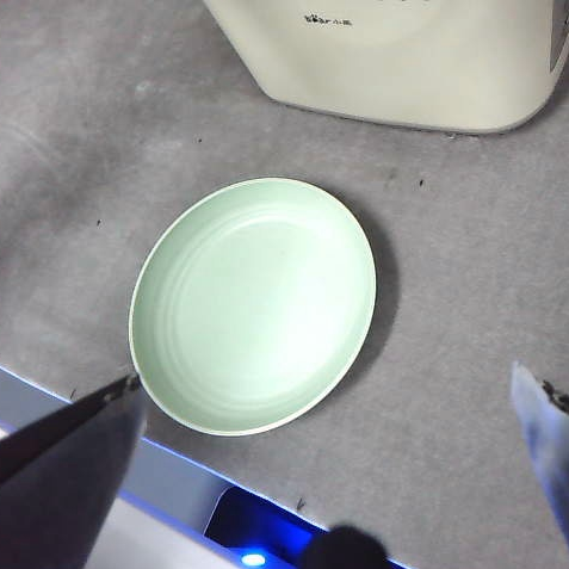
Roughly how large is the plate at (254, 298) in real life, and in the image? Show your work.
Actual size ≈ 19.8 cm
Edges: (176, 420), (327, 193)
Size in pixels = sqrt((327 - 176)^2 + (420 - 193)^2) = 273 px
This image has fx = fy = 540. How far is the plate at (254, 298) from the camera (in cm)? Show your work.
Distance = focal length * actual size / size in pixels = 540 * 19.8 / 273 = 39.2 cm
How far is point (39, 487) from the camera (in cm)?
8.8
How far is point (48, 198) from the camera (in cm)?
53.2
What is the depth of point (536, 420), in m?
0.12
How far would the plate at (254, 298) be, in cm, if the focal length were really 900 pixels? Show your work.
Distance = focal length * actual size / size in pixels = 900 * 19.8 / 273 = 65.3 cm
